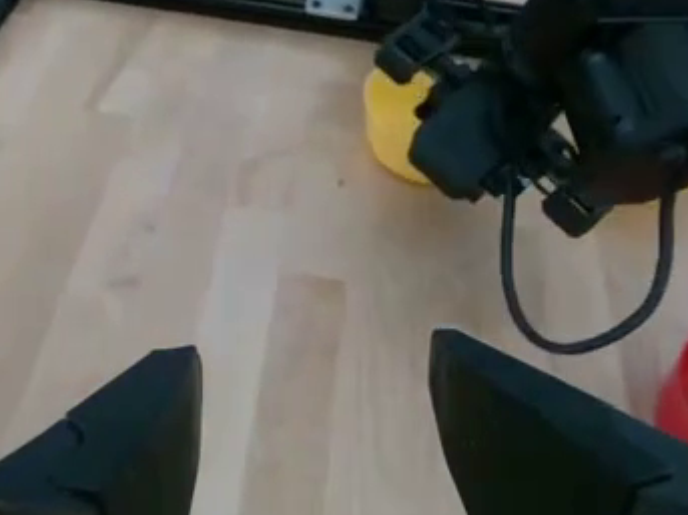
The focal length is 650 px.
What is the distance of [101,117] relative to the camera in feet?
1.70

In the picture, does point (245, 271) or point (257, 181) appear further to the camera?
point (257, 181)

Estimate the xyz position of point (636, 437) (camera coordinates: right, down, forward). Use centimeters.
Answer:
(3.0, 1.9, 7.3)

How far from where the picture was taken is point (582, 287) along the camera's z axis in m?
0.50

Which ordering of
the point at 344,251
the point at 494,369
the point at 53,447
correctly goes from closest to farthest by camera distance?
the point at 53,447 < the point at 494,369 < the point at 344,251

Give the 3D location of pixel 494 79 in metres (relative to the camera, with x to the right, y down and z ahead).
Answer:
(0.084, -0.102, 0.385)

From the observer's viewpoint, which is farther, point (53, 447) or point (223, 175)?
point (223, 175)

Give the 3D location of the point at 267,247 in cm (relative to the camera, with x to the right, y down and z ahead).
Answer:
(-5.7, -0.7, 46.9)

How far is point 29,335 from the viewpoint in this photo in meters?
0.40

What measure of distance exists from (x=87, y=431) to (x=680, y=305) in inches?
20.11

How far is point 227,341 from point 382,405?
0.346 feet

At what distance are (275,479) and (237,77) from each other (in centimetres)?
35.8

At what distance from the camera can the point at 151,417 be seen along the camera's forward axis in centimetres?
7.2

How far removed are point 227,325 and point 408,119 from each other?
229 millimetres

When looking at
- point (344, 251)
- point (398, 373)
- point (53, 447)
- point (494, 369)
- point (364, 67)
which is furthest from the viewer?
point (364, 67)

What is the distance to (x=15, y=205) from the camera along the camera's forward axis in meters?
0.45

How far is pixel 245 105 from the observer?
1.817ft

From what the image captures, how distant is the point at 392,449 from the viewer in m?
0.40

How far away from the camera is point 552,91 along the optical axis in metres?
0.36

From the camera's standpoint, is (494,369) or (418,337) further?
(418,337)

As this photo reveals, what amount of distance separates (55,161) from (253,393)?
0.25m

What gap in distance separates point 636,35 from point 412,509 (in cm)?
27.0

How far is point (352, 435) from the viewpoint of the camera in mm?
399
